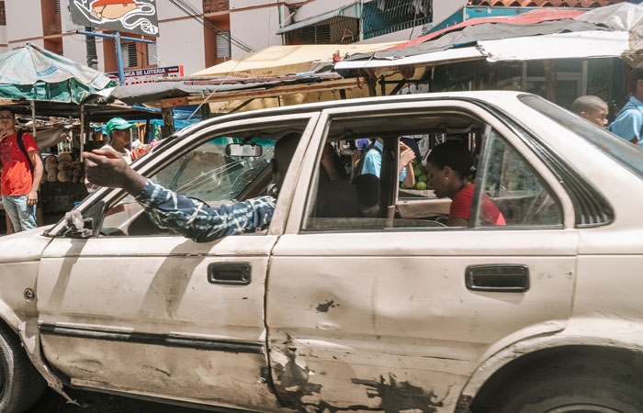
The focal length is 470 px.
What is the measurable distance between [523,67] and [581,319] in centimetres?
634

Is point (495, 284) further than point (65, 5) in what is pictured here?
No

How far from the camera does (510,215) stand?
1780mm

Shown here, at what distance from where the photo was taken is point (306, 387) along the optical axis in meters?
1.93

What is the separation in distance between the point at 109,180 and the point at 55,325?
0.87m

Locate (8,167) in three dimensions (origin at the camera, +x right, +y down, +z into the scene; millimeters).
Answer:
(-3810, -476, 5785)

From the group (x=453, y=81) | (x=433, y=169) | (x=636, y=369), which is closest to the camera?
(x=636, y=369)

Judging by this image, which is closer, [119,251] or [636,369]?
[636,369]

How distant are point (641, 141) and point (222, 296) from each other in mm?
3695

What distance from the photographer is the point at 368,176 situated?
9.76 feet

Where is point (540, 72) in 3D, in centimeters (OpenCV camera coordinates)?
(340, -207, 736)

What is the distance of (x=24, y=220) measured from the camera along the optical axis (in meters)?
5.93

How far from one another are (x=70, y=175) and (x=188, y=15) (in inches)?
461

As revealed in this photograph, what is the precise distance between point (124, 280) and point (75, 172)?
7.88 m

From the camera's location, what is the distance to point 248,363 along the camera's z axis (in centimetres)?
198

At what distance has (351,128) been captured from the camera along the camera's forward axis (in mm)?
2840

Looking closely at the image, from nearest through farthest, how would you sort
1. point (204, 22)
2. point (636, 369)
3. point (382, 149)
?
point (636, 369)
point (382, 149)
point (204, 22)

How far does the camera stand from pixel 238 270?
77.3 inches

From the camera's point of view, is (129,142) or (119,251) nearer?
(119,251)

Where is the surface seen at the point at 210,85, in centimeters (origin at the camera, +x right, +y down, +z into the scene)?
(-150, -163, 643)

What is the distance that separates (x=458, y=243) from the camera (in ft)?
5.63

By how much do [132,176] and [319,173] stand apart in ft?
2.58

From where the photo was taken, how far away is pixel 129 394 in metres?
2.27
